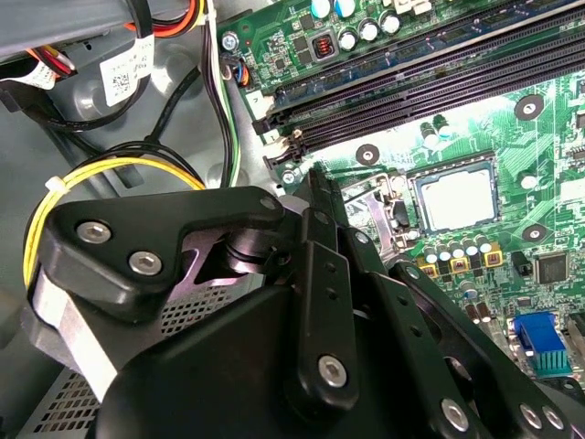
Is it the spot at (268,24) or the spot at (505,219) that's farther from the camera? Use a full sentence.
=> Between the spot at (268,24) and the spot at (505,219), the one lying at greater depth is the spot at (505,219).
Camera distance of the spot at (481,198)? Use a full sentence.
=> Relative to the camera, the spot at (481,198) sits at a depth of 19 cm.
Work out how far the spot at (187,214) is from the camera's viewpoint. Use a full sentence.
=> The spot at (187,214) has a depth from the camera of 9 cm.
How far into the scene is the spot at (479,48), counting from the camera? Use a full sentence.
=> Along the camera's viewing axis, the spot at (479,48) is 15 cm out.
